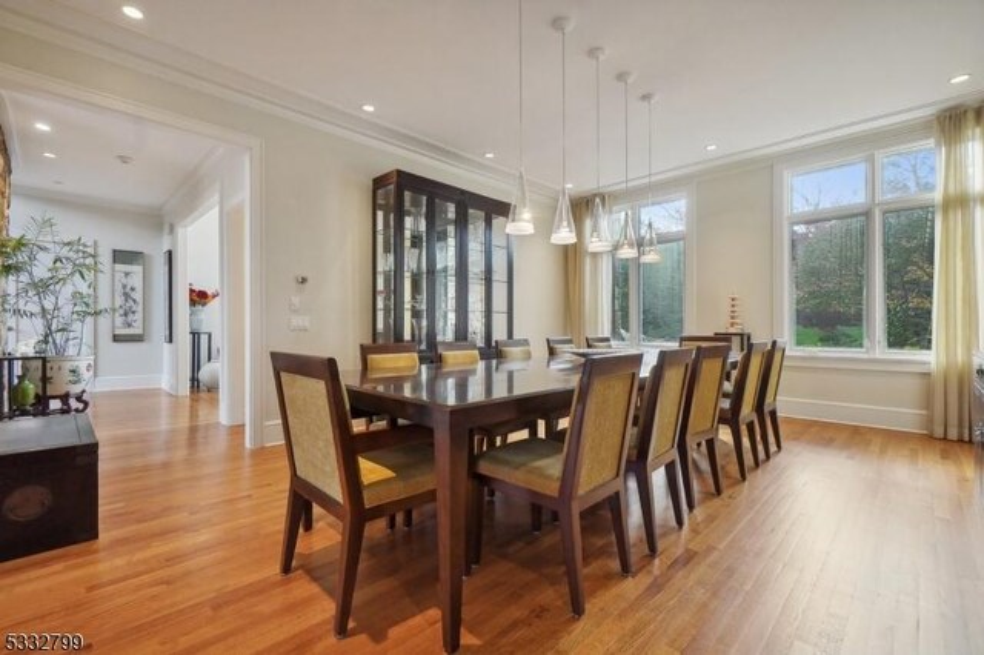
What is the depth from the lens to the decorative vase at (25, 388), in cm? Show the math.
Edges: (24, 373), (24, 408)
Real span across the line of sight ≈ 29.4 cm
Span in the image = 408 - 373 = 35 px
Focal length ≈ 440 px
Depth = focal length × real span / span in the image = 440 × 29.4 / 35 = 369.6 cm
